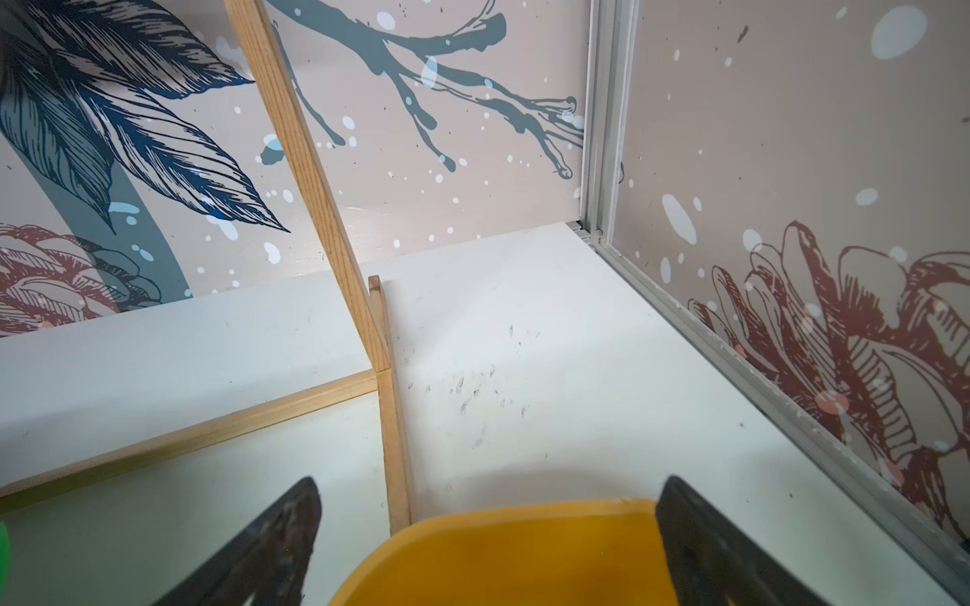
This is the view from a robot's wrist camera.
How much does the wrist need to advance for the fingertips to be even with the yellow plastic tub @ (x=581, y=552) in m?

0.021

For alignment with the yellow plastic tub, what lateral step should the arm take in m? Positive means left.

-0.039

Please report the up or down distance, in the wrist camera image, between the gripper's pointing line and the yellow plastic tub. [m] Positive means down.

+0.064

